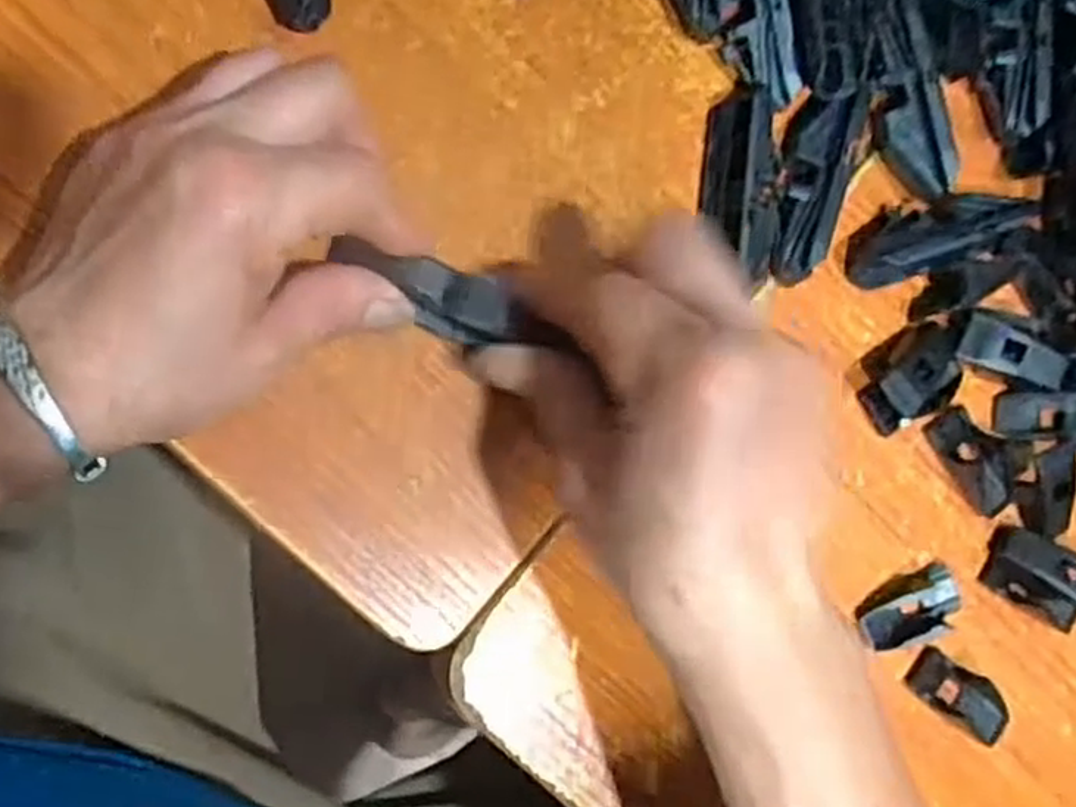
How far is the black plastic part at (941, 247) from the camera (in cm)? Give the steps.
Endpoints: (844, 262), (1039, 207)
Physical size ≈ 7.2 cm
Apparent size = √((1039 − 844)² + (262 − 207)²) = 203 px
Focal length ≈ 1020 px
Distance from the camera = focal length × physical size / apparent size = 1020 × 7.2 / 203 = 36.2 cm
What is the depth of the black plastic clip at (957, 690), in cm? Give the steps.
Endpoints: (913, 660), (1007, 727)
Physical size ≈ 4.2 cm
Apparent size = √((1007 − 913)² + (727 − 660)²) = 115 px
Distance from the camera = focal length × physical size / apparent size = 1020 × 4.2 / 115 = 37.3 cm
